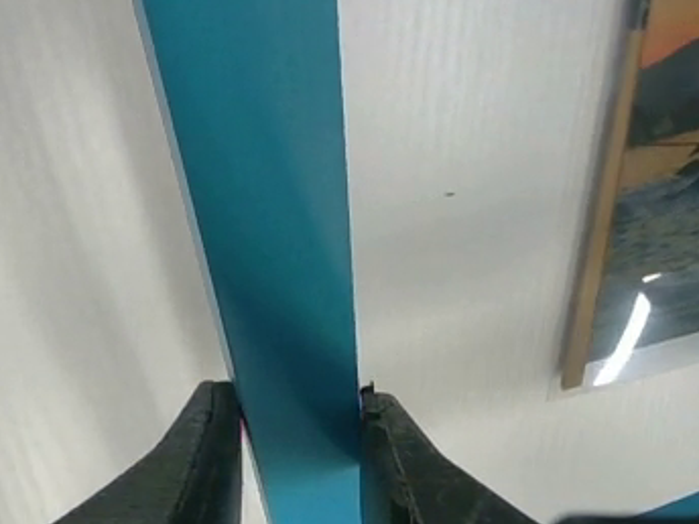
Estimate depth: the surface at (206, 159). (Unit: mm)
106
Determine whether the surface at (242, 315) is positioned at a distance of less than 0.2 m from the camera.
Yes.
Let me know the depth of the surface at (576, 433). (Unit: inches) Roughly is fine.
14
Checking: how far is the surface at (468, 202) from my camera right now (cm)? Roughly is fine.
27
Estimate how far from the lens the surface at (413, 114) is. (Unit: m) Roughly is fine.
0.25
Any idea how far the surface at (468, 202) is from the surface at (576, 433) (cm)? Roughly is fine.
15
